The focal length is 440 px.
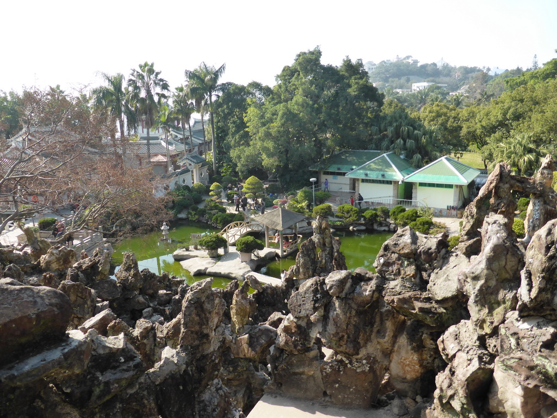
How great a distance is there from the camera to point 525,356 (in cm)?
468

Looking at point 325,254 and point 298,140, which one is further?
point 298,140

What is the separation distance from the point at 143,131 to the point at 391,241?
51.7 m

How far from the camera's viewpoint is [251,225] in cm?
2375

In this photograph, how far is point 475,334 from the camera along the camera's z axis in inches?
220

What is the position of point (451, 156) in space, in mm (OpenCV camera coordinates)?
(19624, -5946, 49406)

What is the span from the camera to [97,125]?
62.6ft

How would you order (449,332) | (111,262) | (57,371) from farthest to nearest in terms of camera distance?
(111,262), (449,332), (57,371)

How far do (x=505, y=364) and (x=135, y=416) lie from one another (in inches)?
173

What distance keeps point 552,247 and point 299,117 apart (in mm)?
27432

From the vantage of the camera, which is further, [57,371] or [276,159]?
[276,159]

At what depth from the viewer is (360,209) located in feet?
83.4

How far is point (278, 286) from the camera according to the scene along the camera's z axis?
36.4 ft

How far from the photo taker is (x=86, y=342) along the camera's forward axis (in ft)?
15.0

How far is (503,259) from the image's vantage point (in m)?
5.34

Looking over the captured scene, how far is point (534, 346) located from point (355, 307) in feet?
9.01

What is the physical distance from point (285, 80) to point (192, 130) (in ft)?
78.4

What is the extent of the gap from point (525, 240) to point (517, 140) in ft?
68.0

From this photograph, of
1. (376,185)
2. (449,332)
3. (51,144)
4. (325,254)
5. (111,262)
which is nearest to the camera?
(449,332)

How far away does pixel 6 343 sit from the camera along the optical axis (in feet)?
13.0

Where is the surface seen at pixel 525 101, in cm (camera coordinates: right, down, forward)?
(1675, -729, 2961)

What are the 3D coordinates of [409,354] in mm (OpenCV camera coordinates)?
(2131, 2360, 7074)

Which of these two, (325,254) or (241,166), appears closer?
(325,254)
